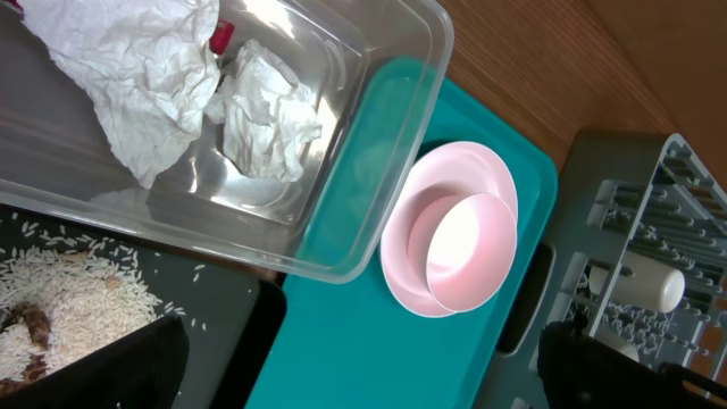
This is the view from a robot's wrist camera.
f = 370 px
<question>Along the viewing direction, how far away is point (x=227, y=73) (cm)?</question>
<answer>23.6 centimetres.</answer>
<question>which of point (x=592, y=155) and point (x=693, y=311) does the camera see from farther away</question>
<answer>Point (x=693, y=311).</answer>
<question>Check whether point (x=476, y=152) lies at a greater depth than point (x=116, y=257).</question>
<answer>Yes.</answer>
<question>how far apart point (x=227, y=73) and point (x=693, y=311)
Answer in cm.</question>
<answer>88.4 centimetres.</answer>
